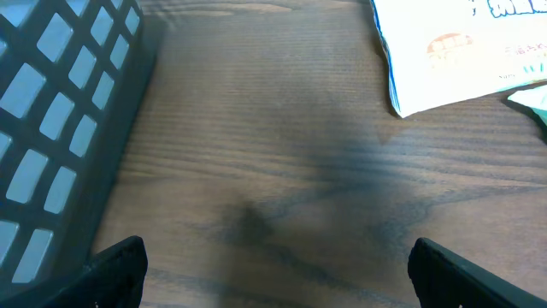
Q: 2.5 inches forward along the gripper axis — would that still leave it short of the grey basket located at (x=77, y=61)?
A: Yes
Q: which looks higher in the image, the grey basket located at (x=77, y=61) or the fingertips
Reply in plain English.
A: The grey basket located at (x=77, y=61) is higher in the image.
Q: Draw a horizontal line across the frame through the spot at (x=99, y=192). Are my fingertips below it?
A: Yes.
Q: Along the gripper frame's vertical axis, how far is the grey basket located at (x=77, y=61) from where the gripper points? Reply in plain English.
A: The up/down offset of the grey basket located at (x=77, y=61) from the tool axis, in the end effector's frame, is 2.0 inches up.
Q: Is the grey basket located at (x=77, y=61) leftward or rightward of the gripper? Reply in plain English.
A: To bring the tool in line with the grey basket located at (x=77, y=61), nudge it left.
